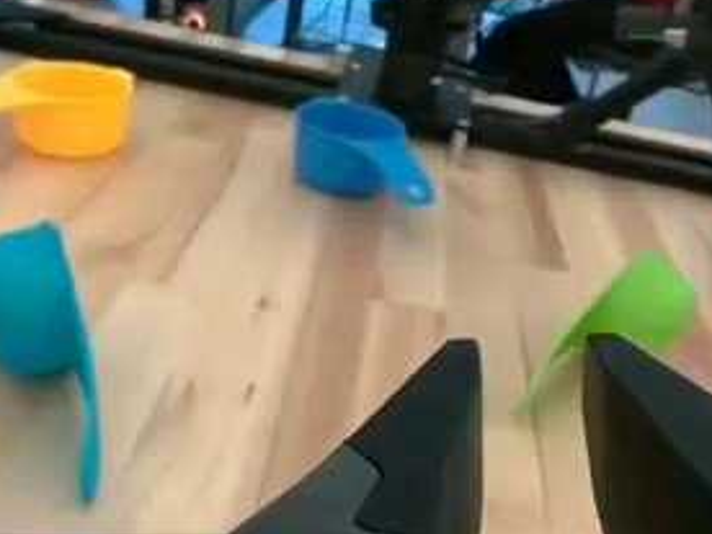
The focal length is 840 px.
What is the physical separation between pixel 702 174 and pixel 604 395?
29.67 inches

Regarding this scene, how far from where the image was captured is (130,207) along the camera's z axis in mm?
540

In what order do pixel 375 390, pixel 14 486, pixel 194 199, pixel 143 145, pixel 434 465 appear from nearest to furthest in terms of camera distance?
1. pixel 434 465
2. pixel 14 486
3. pixel 375 390
4. pixel 194 199
5. pixel 143 145

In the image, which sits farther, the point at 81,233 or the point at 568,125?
the point at 568,125

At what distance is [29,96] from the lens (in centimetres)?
55.9

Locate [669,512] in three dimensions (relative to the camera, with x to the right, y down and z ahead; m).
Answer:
(0.028, 0.022, 0.073)

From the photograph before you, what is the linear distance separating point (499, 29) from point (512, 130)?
5.768 feet

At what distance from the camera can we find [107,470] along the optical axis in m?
0.345

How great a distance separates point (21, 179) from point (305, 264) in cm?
19.0

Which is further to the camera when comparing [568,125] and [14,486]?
[568,125]

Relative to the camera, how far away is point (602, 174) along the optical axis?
2.499ft

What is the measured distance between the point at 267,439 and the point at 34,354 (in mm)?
103

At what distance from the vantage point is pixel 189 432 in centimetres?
37.2

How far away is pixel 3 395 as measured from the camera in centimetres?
37.4

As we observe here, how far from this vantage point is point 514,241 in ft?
1.965

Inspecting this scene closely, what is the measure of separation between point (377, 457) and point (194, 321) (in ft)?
1.252

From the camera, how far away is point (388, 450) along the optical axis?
0.073 metres

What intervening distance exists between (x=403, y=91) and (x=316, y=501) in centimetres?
69.9

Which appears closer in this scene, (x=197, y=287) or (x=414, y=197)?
(x=197, y=287)

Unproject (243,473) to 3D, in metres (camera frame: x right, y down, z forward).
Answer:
(-0.045, 0.085, 0.356)

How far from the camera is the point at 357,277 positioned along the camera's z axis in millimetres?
513

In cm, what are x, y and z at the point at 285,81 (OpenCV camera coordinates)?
(-6.2, -16.9, 76.6)

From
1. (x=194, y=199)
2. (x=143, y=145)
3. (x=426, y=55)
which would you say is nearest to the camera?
(x=194, y=199)
